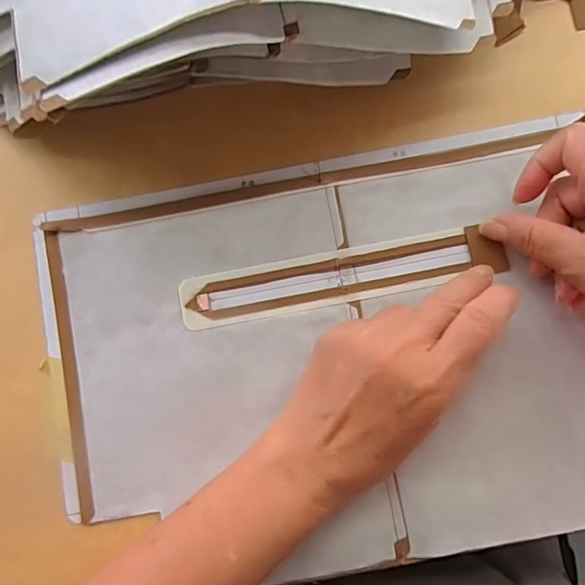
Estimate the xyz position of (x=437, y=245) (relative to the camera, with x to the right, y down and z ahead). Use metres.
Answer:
(0.092, -0.029, 0.308)

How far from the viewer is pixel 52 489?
0.298 metres

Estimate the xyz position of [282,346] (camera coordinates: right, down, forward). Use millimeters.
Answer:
(-6, 33, 300)

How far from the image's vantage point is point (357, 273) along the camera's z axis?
1.008ft

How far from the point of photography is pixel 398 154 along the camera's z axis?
1.026 ft

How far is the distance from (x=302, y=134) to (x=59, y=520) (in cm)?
28.3

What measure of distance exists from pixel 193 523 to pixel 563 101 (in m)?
0.332

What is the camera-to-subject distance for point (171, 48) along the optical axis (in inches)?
9.28

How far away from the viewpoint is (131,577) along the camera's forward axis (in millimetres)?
229

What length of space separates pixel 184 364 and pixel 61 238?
111 mm

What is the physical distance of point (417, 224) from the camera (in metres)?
0.307

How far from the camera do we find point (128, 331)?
303 millimetres

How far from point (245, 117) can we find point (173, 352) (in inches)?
6.15

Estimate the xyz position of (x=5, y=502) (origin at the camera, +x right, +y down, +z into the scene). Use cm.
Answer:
(-17.6, 12.9, 30.0)

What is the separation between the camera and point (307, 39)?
9.73 inches

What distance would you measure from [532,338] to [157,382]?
23.0 cm

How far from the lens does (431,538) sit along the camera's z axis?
0.937 ft
